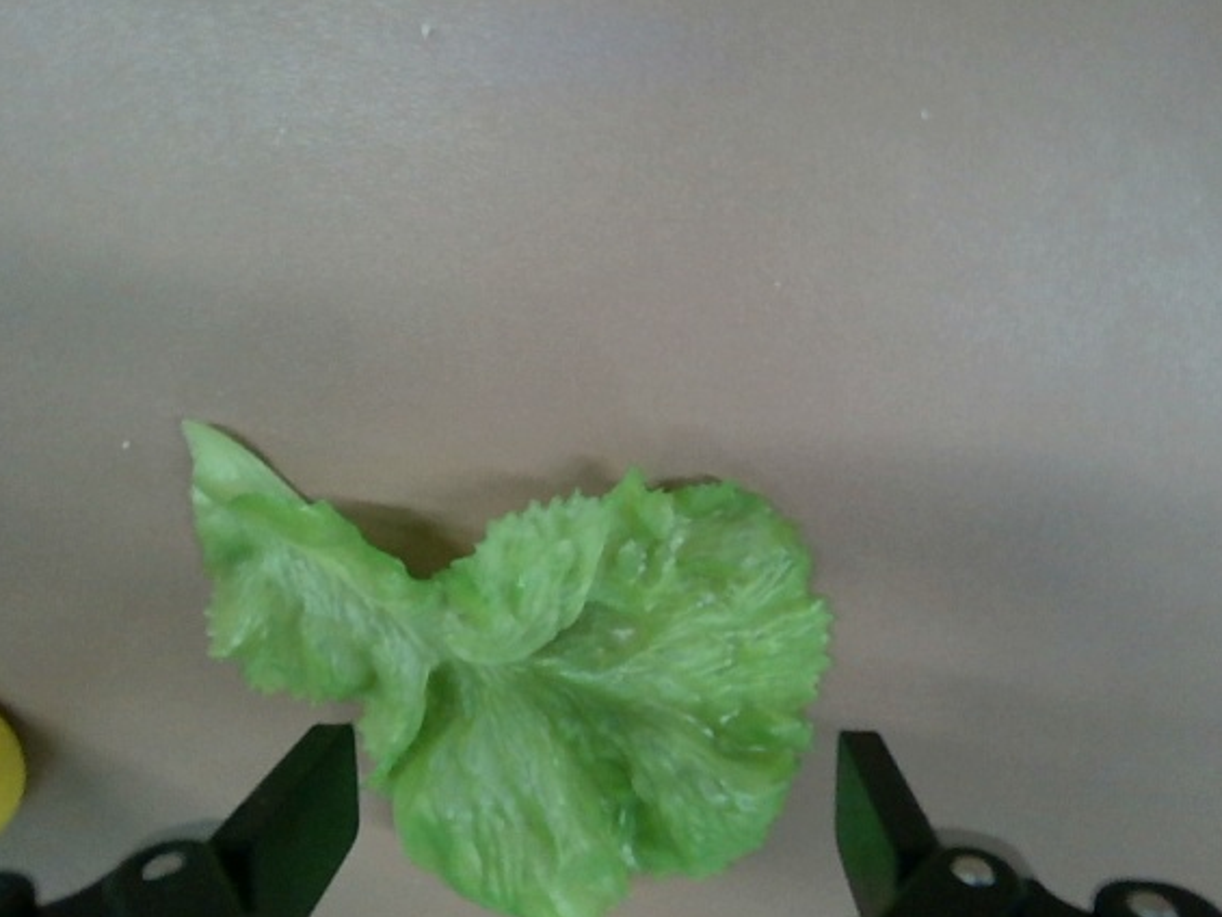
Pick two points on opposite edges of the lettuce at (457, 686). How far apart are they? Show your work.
Actual size ≈ 14.1 cm
Edges: (238, 662), (808, 726)
Size in the image = √((808 − 238)² + (726 − 662)²) = 574 px
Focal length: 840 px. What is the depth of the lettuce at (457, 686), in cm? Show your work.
Depth = focal length × actual size ÷ size in the image = 840 × 14.1 ÷ 574 = 20.6 cm
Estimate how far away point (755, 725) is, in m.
0.212
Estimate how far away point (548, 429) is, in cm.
20.2
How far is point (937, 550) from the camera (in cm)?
21.1
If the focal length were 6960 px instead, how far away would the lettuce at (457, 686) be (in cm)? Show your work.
Depth = focal length × actual size ÷ size in the image = 6960 × 14.1 ÷ 574 = 171.0 cm
